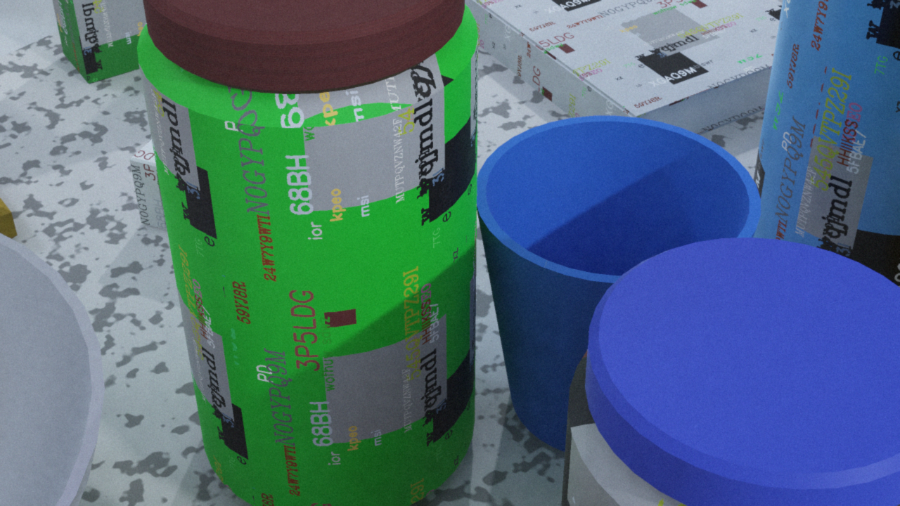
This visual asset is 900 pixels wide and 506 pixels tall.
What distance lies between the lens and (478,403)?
1.336ft

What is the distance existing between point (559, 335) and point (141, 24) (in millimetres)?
272

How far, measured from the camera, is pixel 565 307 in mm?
345

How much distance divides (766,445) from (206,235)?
137 mm

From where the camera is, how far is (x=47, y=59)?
567 mm

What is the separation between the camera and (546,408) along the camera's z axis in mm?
382

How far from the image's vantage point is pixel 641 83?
511 mm

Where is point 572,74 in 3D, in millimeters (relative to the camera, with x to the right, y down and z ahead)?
(47, -68, 519)

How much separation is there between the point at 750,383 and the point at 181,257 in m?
0.142

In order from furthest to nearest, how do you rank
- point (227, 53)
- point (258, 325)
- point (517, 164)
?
point (517, 164)
point (258, 325)
point (227, 53)

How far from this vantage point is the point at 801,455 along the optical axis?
0.246m

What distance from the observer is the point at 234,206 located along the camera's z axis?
30.2 centimetres

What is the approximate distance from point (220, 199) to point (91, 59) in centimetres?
26.8

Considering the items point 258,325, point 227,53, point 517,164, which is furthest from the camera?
point 517,164

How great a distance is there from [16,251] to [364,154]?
12.4cm

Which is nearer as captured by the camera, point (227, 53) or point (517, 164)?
point (227, 53)

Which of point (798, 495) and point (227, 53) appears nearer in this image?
point (798, 495)

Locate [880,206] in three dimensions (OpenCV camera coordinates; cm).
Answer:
(12.9, -1.4, 40.6)

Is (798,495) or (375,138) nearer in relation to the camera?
(798,495)

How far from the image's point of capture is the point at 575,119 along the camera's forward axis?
15.43 inches

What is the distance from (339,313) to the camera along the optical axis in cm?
31.8

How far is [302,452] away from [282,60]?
0.372 feet

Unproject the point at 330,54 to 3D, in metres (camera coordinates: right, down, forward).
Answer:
(-0.024, -0.041, 0.279)
